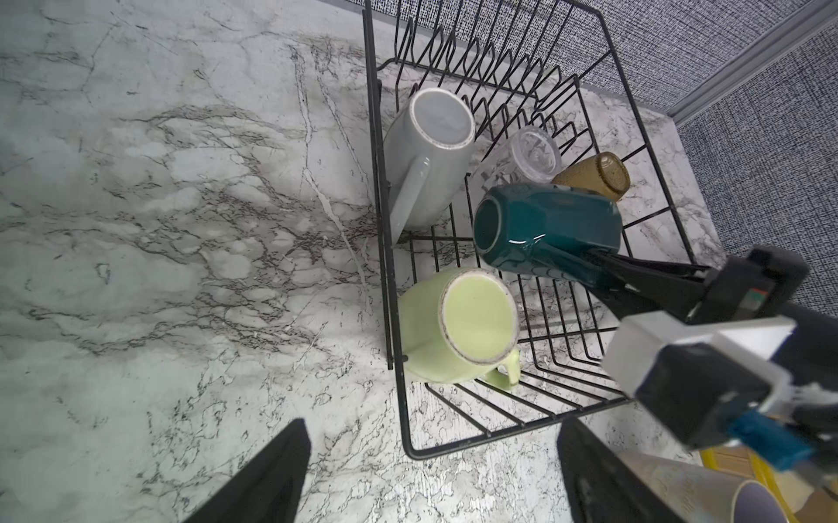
**What up/down adjustment of the end effector, in its own frame, centers it on the dark teal mug at [539, 225] in m?**
Shift 0.020 metres up to line up.

**How far back from the lens is the dark teal mug at [539, 225] in m?**
I'd say 0.203 metres.

**Relative to the TCP, is the pale yellow-green mug at [458, 311] off to the right? Yes or no?**
Yes

**What's the approach-axis offset to the pale yellow-green mug at [458, 311] from the fingertips in m?**
The pale yellow-green mug at [458, 311]: 0.077 metres.

